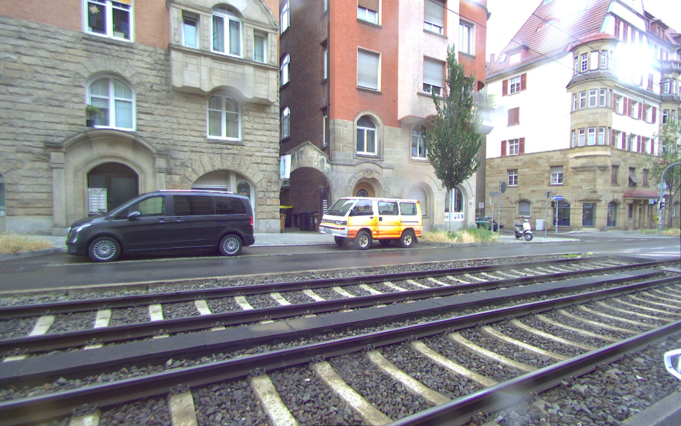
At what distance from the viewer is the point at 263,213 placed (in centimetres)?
1599

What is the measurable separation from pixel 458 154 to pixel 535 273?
7927 millimetres

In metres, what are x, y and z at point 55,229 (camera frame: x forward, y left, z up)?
(12.00, 9.88, -0.44)

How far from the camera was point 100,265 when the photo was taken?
8.98m

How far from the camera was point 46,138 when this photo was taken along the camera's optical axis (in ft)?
39.1

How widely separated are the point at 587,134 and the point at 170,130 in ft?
113

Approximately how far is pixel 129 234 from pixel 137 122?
6.00 metres

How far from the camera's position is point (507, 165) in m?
38.8

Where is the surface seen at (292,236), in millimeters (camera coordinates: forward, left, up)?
(15265, 2221, -861)

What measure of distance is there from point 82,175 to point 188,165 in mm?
3553

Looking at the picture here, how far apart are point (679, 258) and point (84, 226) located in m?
19.5

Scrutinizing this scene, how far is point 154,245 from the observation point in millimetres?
9645

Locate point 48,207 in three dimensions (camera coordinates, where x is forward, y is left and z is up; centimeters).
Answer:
(1209, 1019, 28)

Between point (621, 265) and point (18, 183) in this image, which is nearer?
point (621, 265)

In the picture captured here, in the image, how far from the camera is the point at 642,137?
1477 inches

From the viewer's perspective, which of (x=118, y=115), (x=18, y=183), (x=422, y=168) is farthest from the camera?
(x=422, y=168)

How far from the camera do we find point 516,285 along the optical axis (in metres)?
7.07

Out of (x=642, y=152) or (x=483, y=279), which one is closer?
(x=483, y=279)

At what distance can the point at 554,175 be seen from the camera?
3478cm

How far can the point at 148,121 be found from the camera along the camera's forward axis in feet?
44.4

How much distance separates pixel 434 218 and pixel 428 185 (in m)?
2.02

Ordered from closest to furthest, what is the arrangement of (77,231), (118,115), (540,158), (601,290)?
(601,290) → (77,231) → (118,115) → (540,158)
